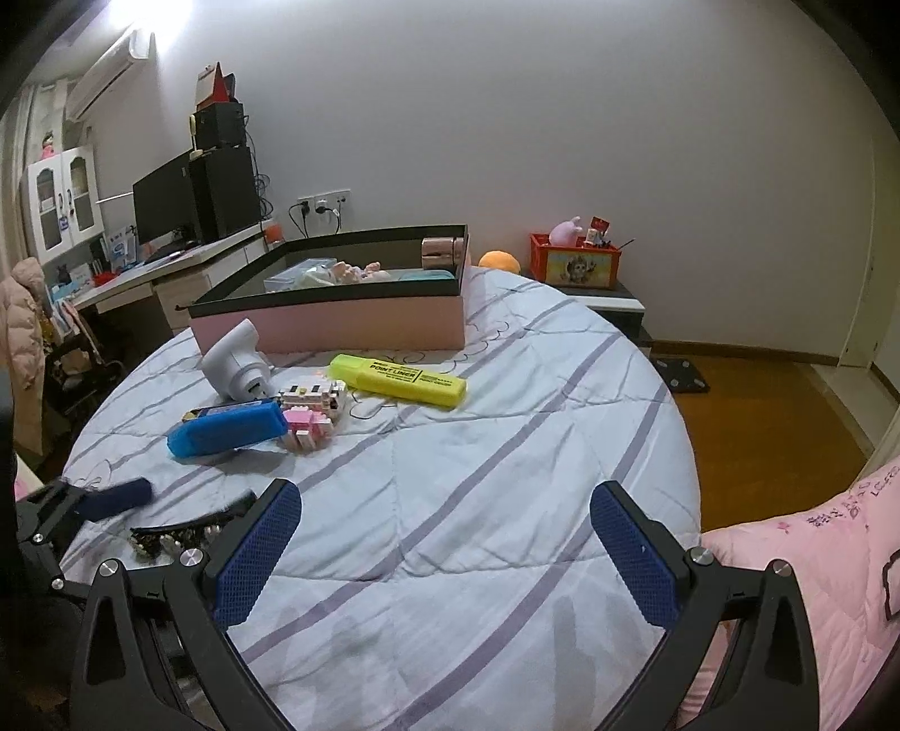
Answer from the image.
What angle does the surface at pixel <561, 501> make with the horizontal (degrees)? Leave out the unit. 0
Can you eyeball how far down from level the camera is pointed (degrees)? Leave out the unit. 32
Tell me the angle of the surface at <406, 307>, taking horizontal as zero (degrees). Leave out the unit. 87
